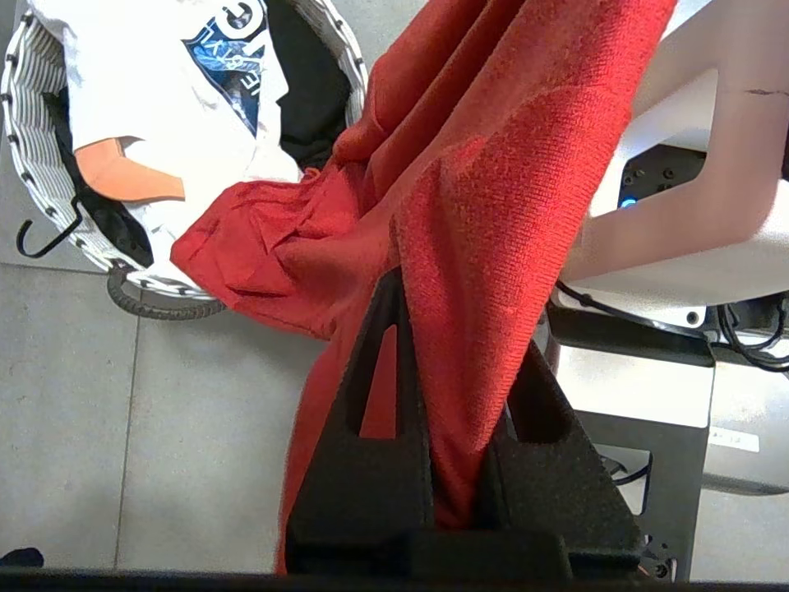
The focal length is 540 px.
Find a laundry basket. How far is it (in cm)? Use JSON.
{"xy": [35, 68], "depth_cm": 55.0}
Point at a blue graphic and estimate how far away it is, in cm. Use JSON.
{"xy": [225, 52], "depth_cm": 54.7}
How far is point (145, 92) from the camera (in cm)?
54.7
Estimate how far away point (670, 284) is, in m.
0.359
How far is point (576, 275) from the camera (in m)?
0.420
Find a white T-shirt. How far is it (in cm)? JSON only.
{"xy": [177, 87], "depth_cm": 55.1}
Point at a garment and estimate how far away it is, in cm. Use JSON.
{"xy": [312, 104], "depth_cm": 59.5}
